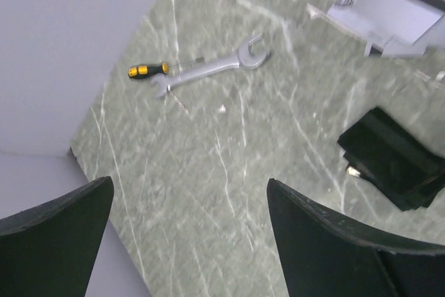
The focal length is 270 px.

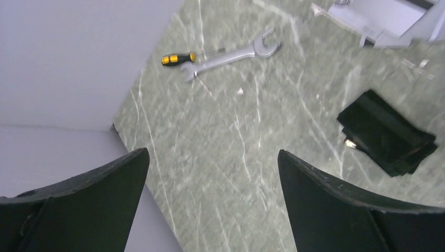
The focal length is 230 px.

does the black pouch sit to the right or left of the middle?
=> right
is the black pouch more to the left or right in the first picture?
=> right
